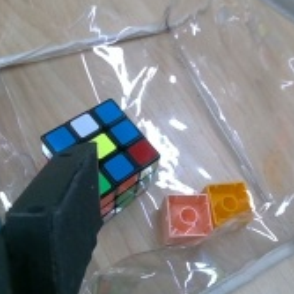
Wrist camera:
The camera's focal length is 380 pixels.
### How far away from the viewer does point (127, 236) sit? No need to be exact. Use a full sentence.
Looking through the camera, point (127, 236) is about 28 cm away.

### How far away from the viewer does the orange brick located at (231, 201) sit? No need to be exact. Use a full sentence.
Looking through the camera, the orange brick located at (231, 201) is about 29 cm away.

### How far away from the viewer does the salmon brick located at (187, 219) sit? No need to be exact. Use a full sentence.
Looking through the camera, the salmon brick located at (187, 219) is about 27 cm away.

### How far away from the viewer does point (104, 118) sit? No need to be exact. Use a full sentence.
Looking through the camera, point (104, 118) is about 26 cm away.

